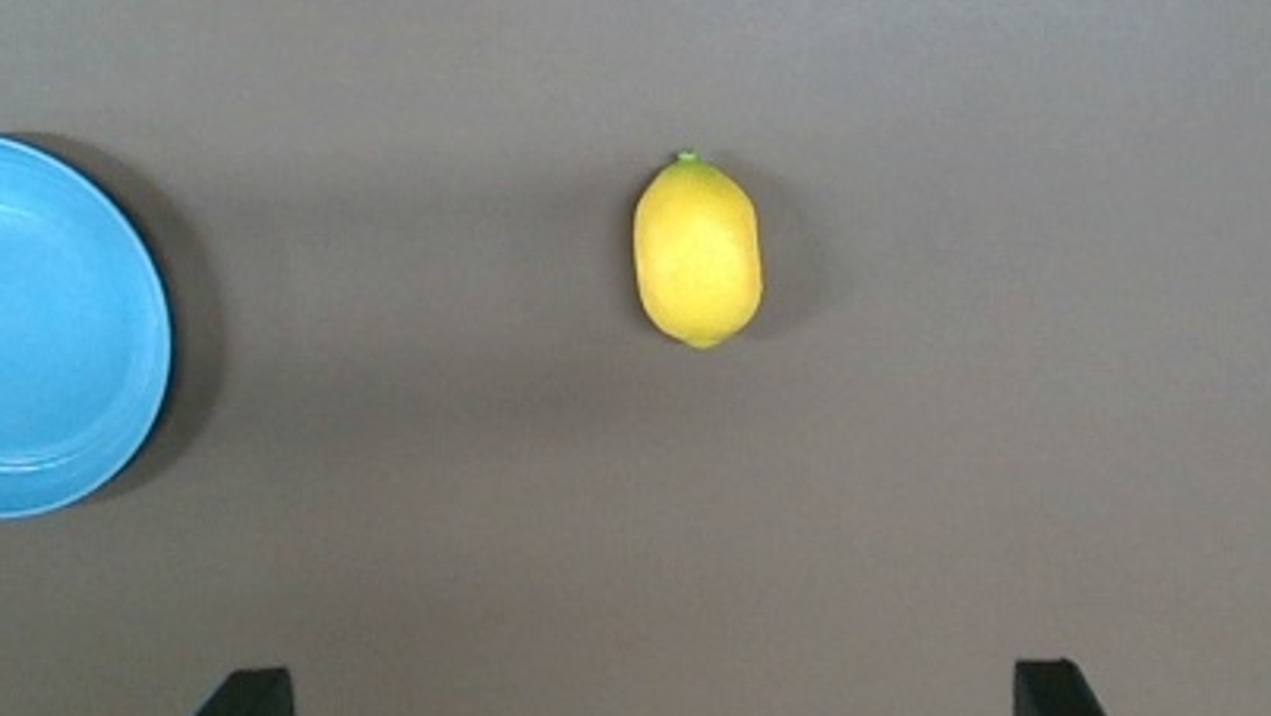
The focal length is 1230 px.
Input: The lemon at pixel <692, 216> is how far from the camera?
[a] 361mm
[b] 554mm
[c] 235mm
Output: [b] 554mm
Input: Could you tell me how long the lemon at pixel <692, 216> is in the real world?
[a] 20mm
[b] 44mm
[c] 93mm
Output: [c] 93mm
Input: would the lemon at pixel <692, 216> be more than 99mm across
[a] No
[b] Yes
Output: [a] No
